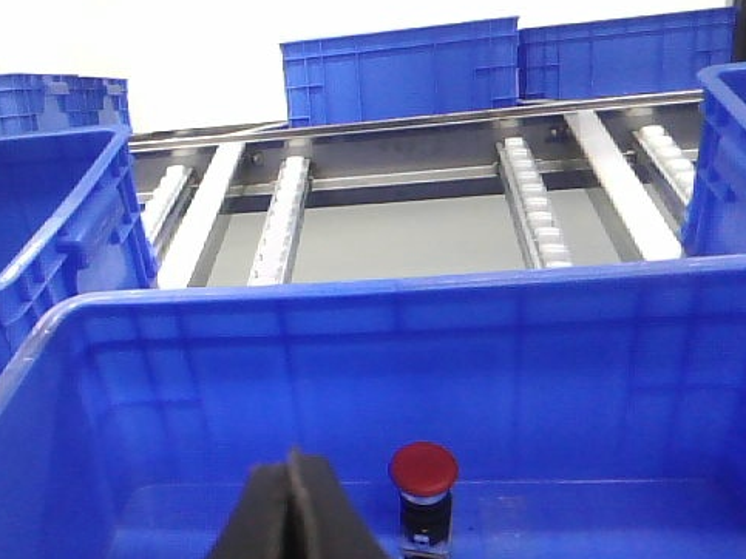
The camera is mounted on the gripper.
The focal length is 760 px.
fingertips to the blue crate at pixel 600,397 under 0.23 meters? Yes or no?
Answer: no
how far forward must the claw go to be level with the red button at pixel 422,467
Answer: about 28.0 centimeters
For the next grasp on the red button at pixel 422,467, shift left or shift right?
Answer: right
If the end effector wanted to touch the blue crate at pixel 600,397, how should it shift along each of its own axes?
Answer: right: 19.3 centimeters; down: 14.3 centimeters; forward: 32.1 centimeters
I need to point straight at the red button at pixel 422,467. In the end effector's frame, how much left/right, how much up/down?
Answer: right: 8.0 centimeters; down: 16.7 centimeters
